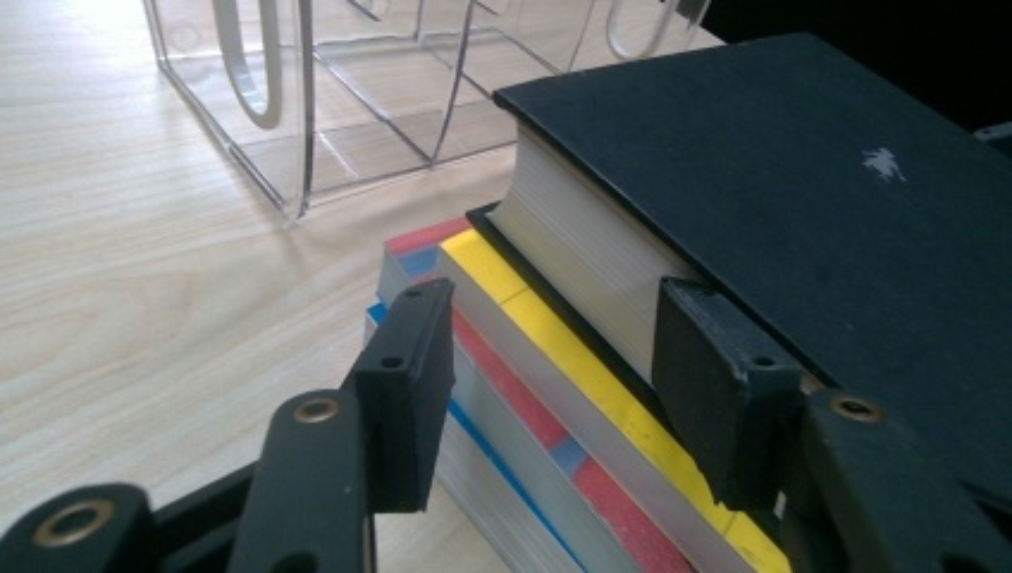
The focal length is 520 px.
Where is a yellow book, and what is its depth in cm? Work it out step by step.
Location: (612, 426)
Edge pixels: (580, 440), (629, 394)
Span in pixels = √((629 - 580)² + (440 - 394)²) = 67 px
Actual span ≈ 1.6 cm
Depth = focal length · actual span / span in pixels = 520 · 1.6 / 67 = 12.4 cm
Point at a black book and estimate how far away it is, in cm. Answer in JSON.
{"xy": [736, 168], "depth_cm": 11.3}
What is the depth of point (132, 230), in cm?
18.6
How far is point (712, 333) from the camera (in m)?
0.077
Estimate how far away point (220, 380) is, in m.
0.161
